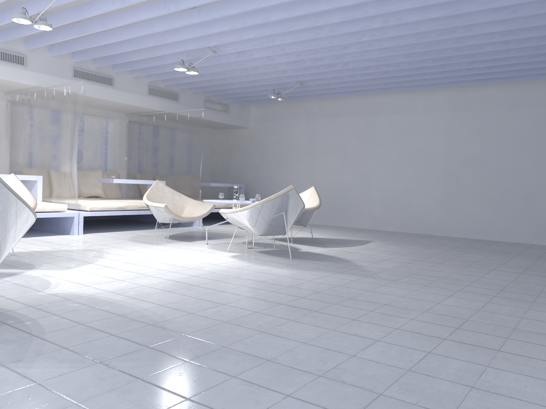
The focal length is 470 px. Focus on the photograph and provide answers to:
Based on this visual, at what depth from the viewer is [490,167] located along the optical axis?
25.2ft

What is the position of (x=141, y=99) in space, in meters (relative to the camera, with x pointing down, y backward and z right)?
(-1.79, -8.05, -2.25)

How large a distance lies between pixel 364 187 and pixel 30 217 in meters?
7.03

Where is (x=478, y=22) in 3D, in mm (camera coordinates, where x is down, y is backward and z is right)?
(-1821, -4729, 2056)

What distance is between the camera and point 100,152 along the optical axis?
29.0 ft

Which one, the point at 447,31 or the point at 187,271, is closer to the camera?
the point at 187,271

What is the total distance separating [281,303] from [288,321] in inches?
15.5

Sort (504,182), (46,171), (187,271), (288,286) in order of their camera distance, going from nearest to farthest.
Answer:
(288,286)
(187,271)
(46,171)
(504,182)

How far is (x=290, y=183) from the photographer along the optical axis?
992 cm

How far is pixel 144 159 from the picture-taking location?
869 cm

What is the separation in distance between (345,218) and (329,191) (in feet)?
2.09

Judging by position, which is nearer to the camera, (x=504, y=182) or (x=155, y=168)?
(x=504, y=182)

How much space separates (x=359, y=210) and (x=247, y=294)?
6.14 metres

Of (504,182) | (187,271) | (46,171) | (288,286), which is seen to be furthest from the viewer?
(504,182)

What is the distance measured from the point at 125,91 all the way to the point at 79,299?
560cm

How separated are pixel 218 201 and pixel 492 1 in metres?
3.40

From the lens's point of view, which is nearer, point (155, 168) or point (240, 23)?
point (240, 23)

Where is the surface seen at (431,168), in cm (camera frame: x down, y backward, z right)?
(-63, -822, 276)

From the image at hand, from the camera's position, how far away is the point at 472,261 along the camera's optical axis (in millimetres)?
5201

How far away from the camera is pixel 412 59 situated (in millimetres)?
6176

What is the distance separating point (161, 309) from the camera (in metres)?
2.73

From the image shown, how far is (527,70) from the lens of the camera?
6.65 meters

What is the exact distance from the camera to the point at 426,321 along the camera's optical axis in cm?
269
